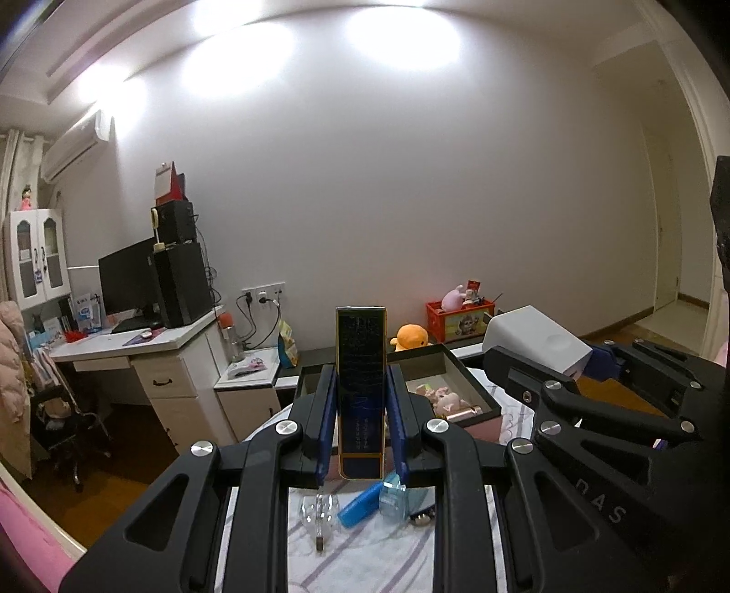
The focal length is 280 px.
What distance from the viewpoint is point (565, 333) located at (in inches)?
4.65

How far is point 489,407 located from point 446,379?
0.158m

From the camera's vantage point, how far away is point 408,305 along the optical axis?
1516 mm

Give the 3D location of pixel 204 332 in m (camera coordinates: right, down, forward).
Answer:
(-0.741, 0.165, 1.146)

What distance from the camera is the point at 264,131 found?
1.238 metres

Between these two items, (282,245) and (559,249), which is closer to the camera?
(282,245)

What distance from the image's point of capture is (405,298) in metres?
1.506

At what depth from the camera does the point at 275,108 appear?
1.214 metres

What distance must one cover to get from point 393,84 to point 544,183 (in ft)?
3.660

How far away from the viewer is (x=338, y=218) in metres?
1.382

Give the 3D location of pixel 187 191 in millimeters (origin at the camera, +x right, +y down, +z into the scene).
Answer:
(-977, -588, 1258)

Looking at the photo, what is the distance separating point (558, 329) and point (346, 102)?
5.110 ft

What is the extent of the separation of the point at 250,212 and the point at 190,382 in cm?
88.0

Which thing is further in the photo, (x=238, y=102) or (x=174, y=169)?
(x=238, y=102)

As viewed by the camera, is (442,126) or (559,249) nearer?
(442,126)

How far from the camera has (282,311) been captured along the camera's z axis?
145.5 cm

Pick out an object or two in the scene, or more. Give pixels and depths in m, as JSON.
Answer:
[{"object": "dark gold-edged box", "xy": [360, 392], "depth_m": 0.107}]

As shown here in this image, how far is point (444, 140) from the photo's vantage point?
4.411 ft
